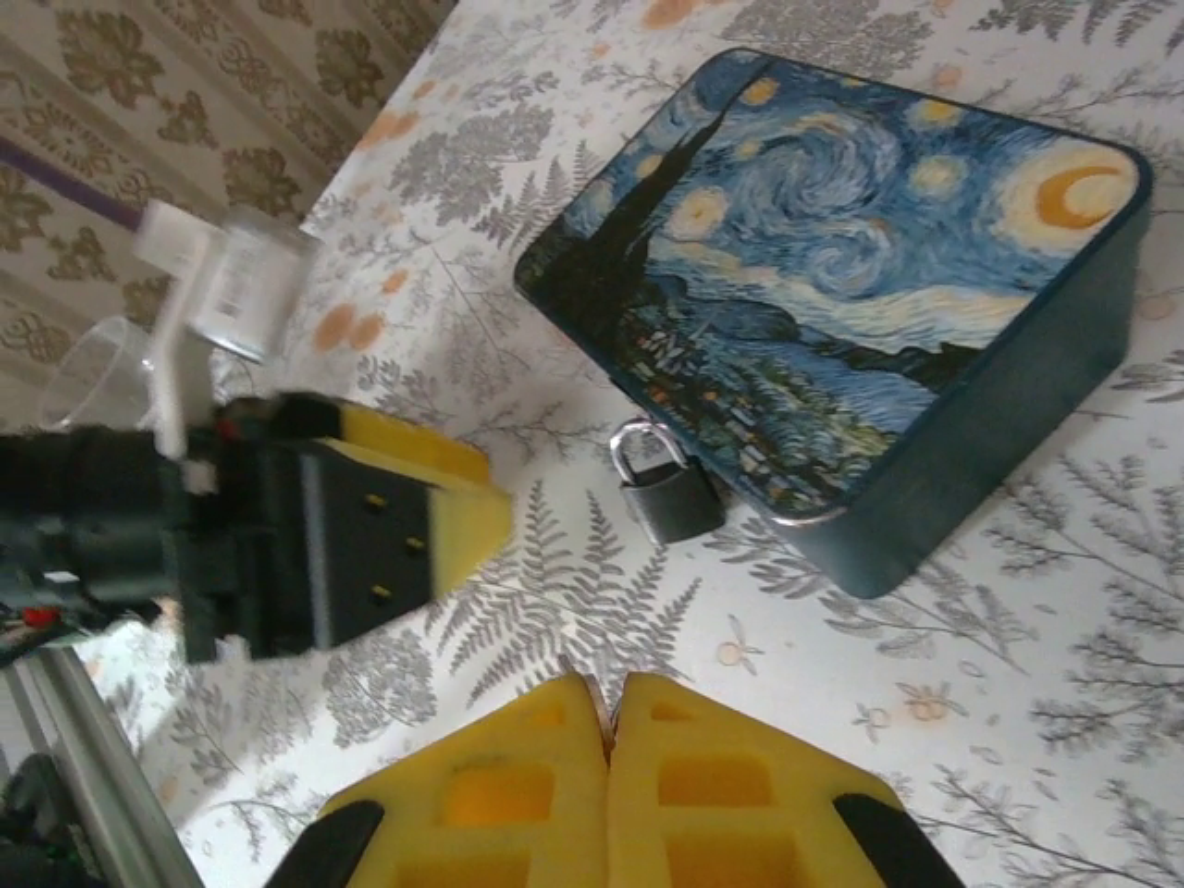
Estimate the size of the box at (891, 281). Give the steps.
True size ≈ 18.3 cm
Edges: (685, 85), (1049, 432)
Size in the image = √((1049 - 685)² + (432 - 85)²) = 503 px
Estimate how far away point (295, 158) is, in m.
0.662
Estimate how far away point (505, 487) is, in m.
0.342
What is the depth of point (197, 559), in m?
0.196
